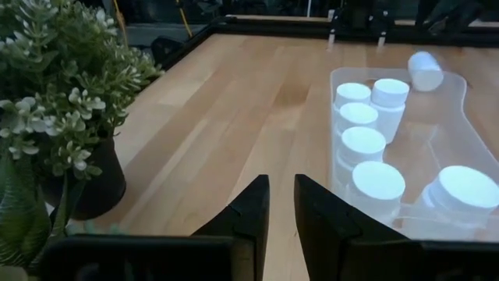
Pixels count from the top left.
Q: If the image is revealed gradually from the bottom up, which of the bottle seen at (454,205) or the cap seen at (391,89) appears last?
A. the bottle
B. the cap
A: B
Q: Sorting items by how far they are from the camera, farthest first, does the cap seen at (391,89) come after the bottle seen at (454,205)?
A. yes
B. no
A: B
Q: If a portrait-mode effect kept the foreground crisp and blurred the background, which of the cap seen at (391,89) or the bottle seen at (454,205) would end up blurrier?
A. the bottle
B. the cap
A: B
